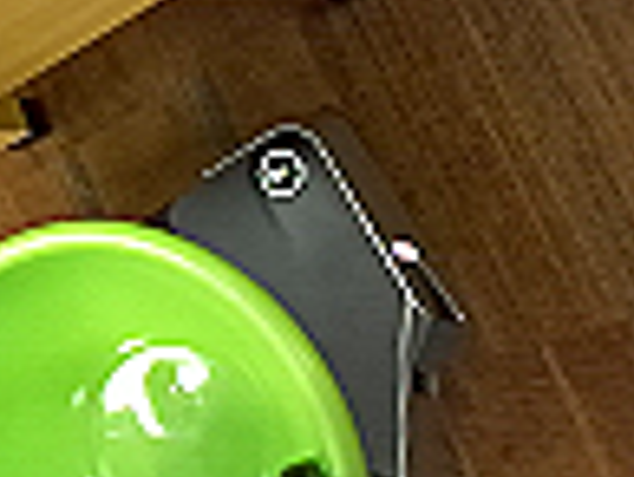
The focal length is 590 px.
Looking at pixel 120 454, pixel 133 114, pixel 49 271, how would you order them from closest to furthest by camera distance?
pixel 49 271, pixel 120 454, pixel 133 114

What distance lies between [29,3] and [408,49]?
2.379ft

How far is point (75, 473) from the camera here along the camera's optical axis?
0.553 feet

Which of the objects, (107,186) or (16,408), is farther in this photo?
(107,186)

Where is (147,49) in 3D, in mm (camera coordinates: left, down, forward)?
(310, -347, 1043)

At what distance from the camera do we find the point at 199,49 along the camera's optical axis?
3.326 ft

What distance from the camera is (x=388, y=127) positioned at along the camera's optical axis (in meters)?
0.942

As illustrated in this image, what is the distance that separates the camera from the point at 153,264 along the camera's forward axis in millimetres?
148

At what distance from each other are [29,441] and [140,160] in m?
0.972

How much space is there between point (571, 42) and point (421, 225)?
32.6cm

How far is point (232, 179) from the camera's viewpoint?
729 millimetres

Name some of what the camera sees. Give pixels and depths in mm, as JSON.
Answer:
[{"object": "bright green bowl", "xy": [101, 395], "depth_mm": 175}]

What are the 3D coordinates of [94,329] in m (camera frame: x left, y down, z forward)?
(0.065, 0.027, 0.168)

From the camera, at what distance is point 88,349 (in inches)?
6.72

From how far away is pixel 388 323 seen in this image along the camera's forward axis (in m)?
0.676

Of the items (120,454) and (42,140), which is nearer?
(120,454)

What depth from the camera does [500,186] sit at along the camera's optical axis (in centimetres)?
91.3

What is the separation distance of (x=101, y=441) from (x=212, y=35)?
936 millimetres
